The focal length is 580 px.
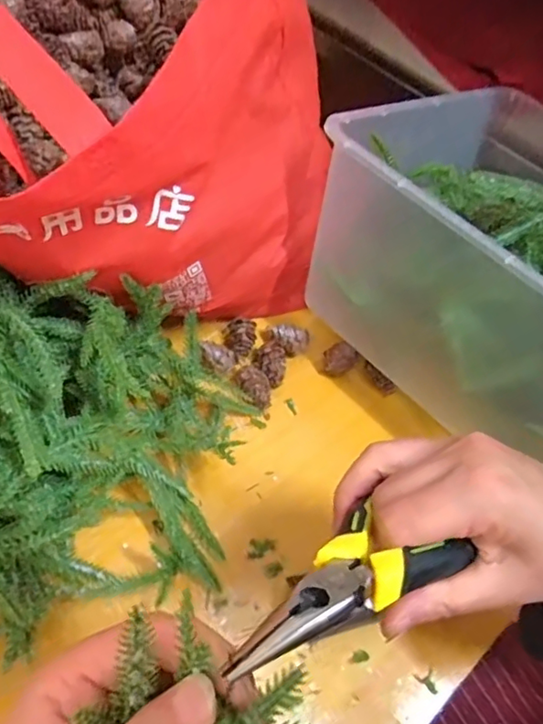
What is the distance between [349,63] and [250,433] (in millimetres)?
462

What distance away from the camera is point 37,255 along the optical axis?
1.064ft

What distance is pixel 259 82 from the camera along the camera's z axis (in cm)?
36.4

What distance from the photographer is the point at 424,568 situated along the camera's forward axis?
227mm

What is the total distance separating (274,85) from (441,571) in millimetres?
312

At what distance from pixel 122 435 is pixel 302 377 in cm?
14.7

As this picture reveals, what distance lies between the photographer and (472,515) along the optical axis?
0.733ft

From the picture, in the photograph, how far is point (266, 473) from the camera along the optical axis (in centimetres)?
42.0

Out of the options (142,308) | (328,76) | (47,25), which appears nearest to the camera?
(142,308)

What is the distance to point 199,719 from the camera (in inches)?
6.35

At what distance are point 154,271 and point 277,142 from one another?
127 mm

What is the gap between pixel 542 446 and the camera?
37.7 cm

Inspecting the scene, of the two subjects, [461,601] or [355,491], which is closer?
[461,601]

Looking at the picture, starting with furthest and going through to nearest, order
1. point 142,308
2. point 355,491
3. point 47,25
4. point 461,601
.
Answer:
point 47,25 → point 142,308 → point 355,491 → point 461,601

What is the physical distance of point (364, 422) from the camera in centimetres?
44.6

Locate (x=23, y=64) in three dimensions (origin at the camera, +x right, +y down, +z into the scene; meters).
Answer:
(-0.115, -0.138, 0.270)

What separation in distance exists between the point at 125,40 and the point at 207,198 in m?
0.169

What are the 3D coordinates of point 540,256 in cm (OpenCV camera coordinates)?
(19.3, -7.6, 41.7)

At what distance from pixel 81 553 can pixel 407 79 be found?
543 millimetres

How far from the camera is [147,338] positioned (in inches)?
15.62

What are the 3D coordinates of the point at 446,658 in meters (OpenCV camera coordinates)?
(0.110, 0.187, 0.366)

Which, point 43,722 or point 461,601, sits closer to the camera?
point 43,722

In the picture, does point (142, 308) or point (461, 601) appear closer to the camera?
point (461, 601)
